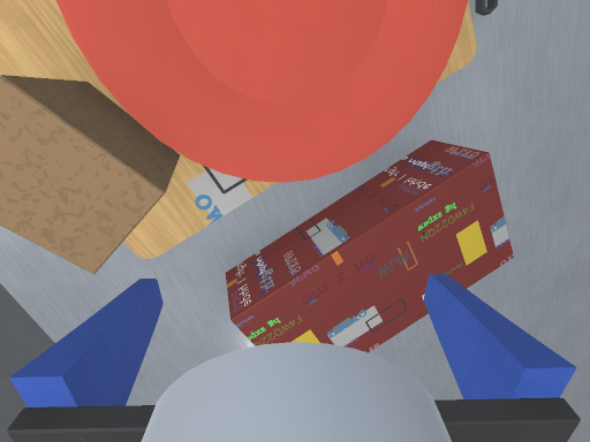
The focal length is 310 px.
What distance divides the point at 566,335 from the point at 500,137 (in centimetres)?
33.2

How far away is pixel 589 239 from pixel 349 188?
0.32 meters

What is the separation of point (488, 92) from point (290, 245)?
205 mm

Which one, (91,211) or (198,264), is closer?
(91,211)

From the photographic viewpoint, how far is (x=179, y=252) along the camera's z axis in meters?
0.24

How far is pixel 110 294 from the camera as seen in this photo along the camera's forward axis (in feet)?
0.79

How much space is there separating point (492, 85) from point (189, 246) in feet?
0.91

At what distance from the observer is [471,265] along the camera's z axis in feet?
0.79

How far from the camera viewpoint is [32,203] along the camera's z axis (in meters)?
0.12

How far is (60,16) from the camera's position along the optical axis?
17.2 cm

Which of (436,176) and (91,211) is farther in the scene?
(436,176)

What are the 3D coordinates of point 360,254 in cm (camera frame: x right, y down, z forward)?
(4.4, 2.3, 21.1)

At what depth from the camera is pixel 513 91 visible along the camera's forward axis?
26.4cm

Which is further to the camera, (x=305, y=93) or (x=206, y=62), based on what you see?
(x=305, y=93)

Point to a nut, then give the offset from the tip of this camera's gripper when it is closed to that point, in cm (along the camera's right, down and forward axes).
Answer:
(485, 9), offset (13.8, -17.9, 10.1)

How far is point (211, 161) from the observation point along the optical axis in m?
0.20

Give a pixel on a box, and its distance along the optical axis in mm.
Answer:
(75,168), 122 mm

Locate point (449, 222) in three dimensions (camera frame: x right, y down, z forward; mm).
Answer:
(109, 1, 220)

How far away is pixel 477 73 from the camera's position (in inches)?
9.83
